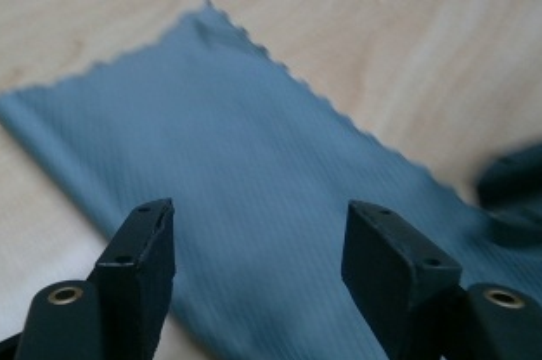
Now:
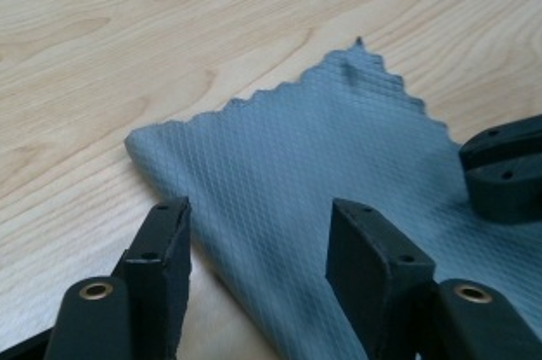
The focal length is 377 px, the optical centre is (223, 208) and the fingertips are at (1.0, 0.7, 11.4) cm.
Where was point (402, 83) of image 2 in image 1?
[246, 33]
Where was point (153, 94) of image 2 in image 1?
[25, 67]
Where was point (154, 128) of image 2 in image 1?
[17, 92]
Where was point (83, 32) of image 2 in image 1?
out of view
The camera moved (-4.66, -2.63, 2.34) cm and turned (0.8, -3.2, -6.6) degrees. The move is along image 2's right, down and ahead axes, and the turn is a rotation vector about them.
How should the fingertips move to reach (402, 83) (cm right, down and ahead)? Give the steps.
In image 1: (246, 33)
Lens distortion: small
Corrected for the turn = (246, 33) rotated by (-0.8, 3.2, 6.6) degrees = (287, 43)
Parallax in x = 287 − 402 = -115 px
Pixels from centre = 287 − 223 = 64 px
Depth = (focal length × move right − pixels from centre × move ahead) ÷ parallax = (377 × (-4.66) − 64 × 2.34) ÷ (-115) = (-1756.82 − 149.76) ÷ (-115) = -1906.58 ÷ (-115) = 16.6 cm
Right of the camera = (x − centre x) × depth ÷ focal length = (402 − 223) × 16.6 ÷ 377 = 7.9 cm
Down from the camera = (y − centre y) × depth ÷ focal length = (83 − 208) × 16.6 ÷ 377 = -5.5 cm
Offset = (right, down, depth) − fingertips = (7.9, -5.5, 16.6) − (1.0, 0.7, 11.4) = (6.9, -6.2, 5.2) cm
Between the fingers? no
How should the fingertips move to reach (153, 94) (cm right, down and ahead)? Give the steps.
In image 1: (25, 67)
Lens distortion: small
Corrected for the turn = (25, 67) rotated by (-0.8, 3.2, 6.6) degrees = (69, 57)
Parallax in x = 69 − 153 = -84 px
Pixels from centre = 69 − 223 = -154 px
Depth = (focal length × move right − pixels from centre × move ahead) ÷ parallax = (377 × (-4.66) − (-154) × 2.34) ÷ (-84) = (-1756.82 − (-360.36)) ÷ (-84) = -1396.46 ÷ (-84) = 16.6 cm
Right of the camera = (x − centre x) × depth ÷ focal length = (153 − 223) × 16.6 ÷ 377 = -3.1 cm
Down from the camera = (y − centre y) × depth ÷ focal length = (94 − 208) × 16.6 ÷ 377 = -5.0 cm
Offset = (right, down, depth) − fingertips = (-3.1, -5.0, 16.6) − (1.0, 0.7, 11.4) = (-4.1, -5.7, 5.2) cm
Between the fingers? no
